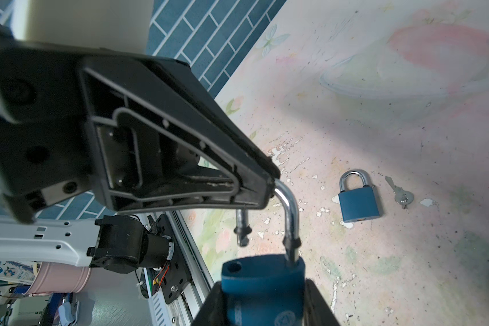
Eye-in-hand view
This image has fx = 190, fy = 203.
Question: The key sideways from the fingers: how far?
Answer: Right 18.5 cm

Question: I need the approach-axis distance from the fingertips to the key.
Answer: Around 15.6 cm

